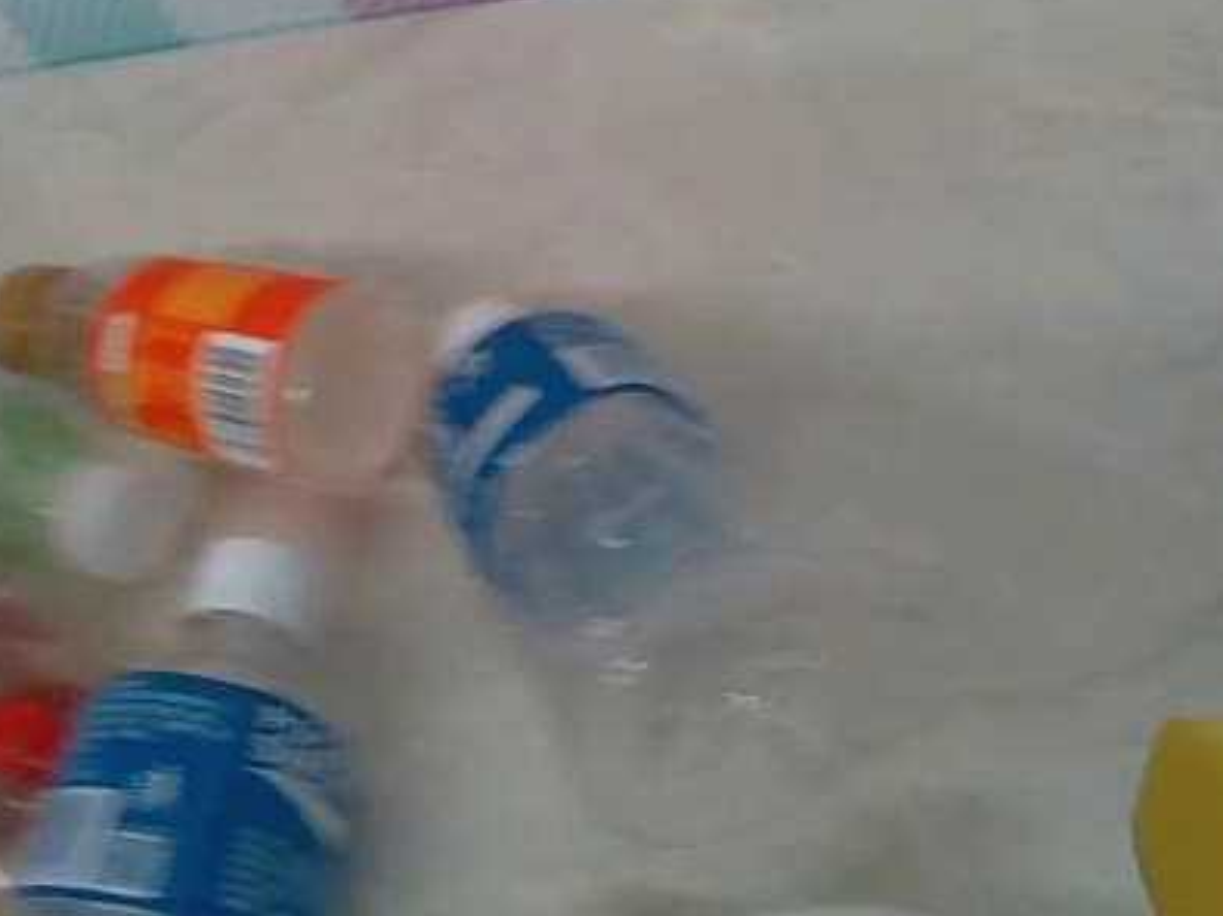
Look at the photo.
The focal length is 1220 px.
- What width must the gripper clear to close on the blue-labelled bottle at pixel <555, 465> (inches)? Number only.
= 2.4
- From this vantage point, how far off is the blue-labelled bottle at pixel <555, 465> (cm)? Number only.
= 26.8
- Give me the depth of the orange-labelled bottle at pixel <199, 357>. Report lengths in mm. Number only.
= 325
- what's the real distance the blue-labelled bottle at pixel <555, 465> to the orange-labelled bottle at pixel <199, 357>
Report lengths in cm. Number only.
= 11.1
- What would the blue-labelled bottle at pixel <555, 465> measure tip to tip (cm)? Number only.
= 13.0
